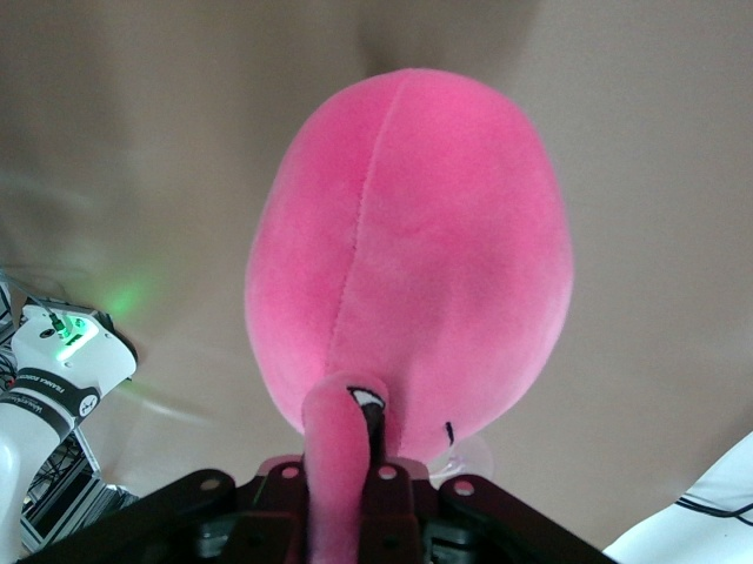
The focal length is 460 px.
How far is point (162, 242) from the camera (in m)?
0.62
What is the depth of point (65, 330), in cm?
79.6
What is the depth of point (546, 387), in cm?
60.3
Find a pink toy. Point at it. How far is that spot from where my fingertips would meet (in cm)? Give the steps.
Where the fingertips would meet: pixel (351, 459), depth ≈ 16.4 cm
Pink toy: pixel (408, 284), depth ≈ 19.2 cm
Forward = object depth - fingertip depth = 19.2 - 16.4 = 2.8 cm
Right of the fingertips ≈ 2.2 cm
Down from the fingertips ≈ -6.3 cm
Distance = √(forward² + right² + down²) = √(2.8² + 2.2² + (-6.3)²) = 7.2 cm
